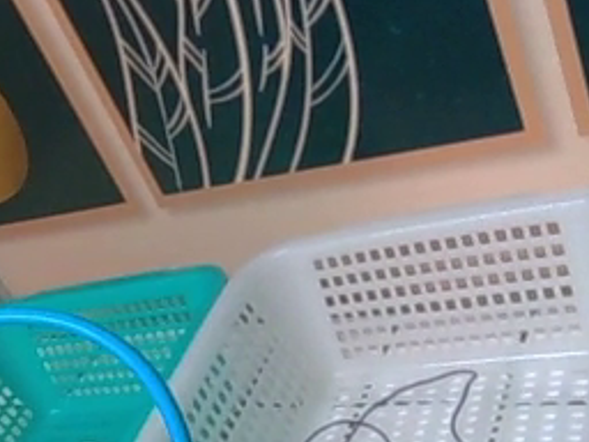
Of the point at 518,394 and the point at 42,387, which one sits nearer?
the point at 518,394

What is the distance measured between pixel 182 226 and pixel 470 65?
29.6cm

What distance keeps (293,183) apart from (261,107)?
6.7 cm

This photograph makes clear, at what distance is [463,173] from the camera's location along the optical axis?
2.176 feet

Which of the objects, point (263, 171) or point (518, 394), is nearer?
point (518, 394)

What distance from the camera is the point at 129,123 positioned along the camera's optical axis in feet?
2.46

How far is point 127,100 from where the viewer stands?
2.418 feet

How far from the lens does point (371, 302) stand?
0.63 m

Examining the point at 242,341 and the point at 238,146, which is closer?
the point at 242,341

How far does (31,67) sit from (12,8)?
52 millimetres

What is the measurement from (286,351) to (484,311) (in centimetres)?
13.5

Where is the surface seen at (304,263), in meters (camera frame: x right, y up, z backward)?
(0.006, -0.030, -0.633)

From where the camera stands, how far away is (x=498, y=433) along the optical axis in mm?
553

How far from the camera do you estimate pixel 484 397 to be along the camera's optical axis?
1.912ft

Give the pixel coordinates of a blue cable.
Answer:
(31,318)

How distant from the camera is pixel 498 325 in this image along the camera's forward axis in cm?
60.3

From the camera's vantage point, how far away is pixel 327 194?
71.8 cm

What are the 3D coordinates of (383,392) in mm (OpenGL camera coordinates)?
(60, -118, -623)
